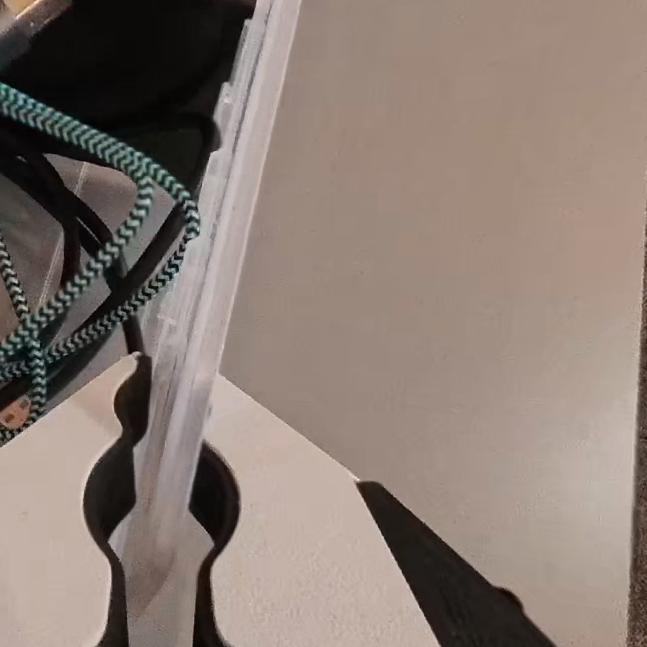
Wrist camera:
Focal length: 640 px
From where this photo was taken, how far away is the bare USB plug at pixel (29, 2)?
123 mm
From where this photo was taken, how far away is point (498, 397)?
234 mm
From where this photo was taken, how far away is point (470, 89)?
291 mm
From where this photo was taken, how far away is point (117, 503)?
96 mm
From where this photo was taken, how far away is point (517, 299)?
254 mm
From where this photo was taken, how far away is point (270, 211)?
240 mm
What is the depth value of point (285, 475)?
96 mm
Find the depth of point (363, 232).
248 mm
